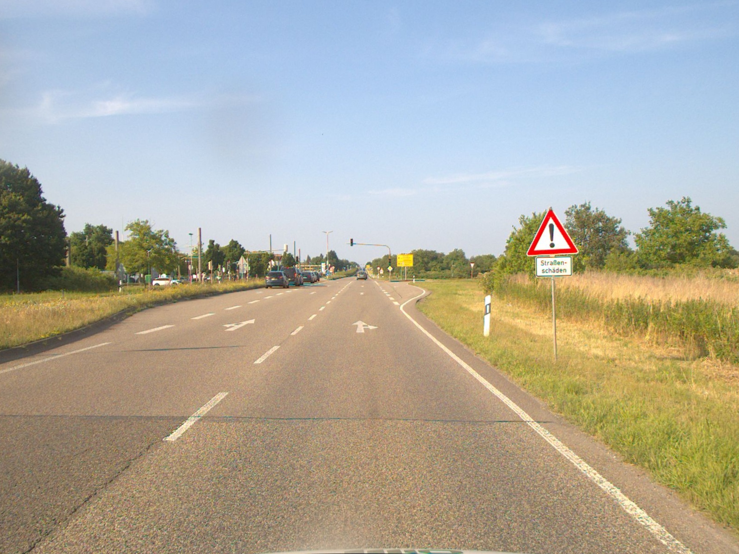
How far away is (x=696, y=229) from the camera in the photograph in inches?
2786

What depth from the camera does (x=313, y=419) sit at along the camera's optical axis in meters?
7.62

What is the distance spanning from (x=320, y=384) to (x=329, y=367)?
166 centimetres

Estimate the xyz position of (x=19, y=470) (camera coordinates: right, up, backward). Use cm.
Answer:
(-261, -137, -555)

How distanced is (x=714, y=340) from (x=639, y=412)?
785 cm

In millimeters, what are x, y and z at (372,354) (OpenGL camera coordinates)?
(59, -1362, -13760)

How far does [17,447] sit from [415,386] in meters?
5.17

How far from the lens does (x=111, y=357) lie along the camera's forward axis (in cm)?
1282

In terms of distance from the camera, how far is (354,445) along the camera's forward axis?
657 centimetres

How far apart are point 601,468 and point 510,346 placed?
837cm

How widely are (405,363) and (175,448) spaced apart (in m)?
6.61

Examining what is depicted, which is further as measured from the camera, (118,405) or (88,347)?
(88,347)

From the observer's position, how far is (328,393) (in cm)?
935

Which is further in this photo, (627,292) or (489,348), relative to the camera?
(627,292)

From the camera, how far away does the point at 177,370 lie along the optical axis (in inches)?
444

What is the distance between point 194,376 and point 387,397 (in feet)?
10.3

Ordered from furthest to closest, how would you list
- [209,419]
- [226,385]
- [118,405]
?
[226,385], [118,405], [209,419]

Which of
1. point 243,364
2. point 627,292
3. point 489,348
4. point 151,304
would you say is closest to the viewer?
point 243,364

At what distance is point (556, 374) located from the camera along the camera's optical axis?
396 inches

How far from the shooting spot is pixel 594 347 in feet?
48.1

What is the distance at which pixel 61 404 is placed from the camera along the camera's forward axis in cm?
829

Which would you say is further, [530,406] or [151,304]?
[151,304]

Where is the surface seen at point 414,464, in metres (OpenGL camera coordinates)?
(0.35, -1.42, -5.92)
